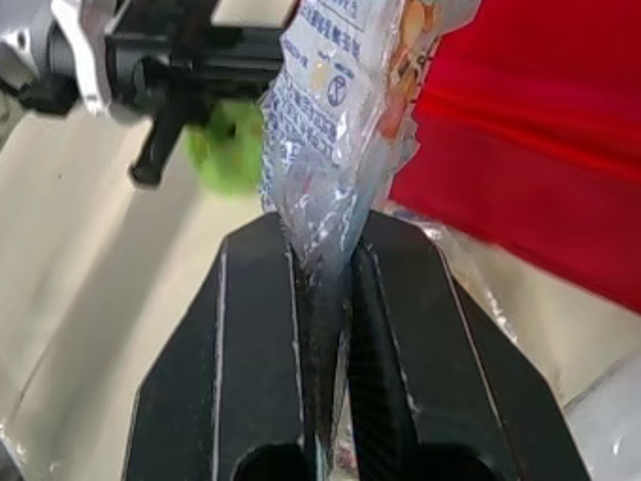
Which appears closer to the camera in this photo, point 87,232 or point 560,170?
point 560,170

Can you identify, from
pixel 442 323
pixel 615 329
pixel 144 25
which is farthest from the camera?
pixel 144 25

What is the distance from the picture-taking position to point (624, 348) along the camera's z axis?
20.1 cm

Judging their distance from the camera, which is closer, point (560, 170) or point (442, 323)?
point (442, 323)

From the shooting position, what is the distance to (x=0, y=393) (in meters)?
0.440

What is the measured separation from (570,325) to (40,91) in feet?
0.806

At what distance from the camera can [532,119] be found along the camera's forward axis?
0.233 metres

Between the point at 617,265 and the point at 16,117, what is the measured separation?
0.920 feet

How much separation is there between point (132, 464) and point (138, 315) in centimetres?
31.2

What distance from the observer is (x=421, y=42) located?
3.32 inches

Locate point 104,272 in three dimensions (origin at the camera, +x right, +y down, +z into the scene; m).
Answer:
(-0.121, 0.018, 0.404)

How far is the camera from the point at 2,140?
35.2cm

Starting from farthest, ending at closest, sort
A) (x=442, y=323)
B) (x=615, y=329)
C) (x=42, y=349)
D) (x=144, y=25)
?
(x=42, y=349), (x=144, y=25), (x=615, y=329), (x=442, y=323)

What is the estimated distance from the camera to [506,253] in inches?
9.27

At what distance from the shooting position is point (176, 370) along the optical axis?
67 mm

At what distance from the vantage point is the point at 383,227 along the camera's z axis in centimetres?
8.5

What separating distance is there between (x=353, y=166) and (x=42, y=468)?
34.7cm

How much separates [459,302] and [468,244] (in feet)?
0.575

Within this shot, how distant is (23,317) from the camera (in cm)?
45.4

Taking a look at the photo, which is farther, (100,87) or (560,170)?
(100,87)

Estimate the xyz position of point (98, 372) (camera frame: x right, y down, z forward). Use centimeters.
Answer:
(-11.3, 6.7, 36.7)

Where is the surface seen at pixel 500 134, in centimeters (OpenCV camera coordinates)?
(5.7, -3.4, 24.1)
